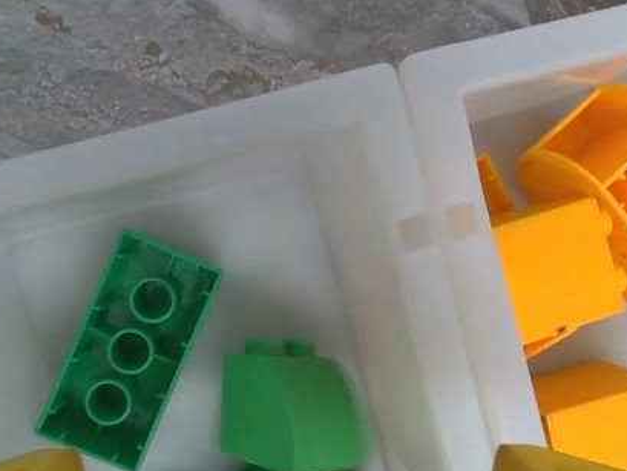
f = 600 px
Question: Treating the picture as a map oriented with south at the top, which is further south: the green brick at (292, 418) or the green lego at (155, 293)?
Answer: the green lego

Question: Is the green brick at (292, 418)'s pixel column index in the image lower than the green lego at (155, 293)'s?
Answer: no

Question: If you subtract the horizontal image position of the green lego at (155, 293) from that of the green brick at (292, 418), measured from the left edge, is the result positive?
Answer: yes

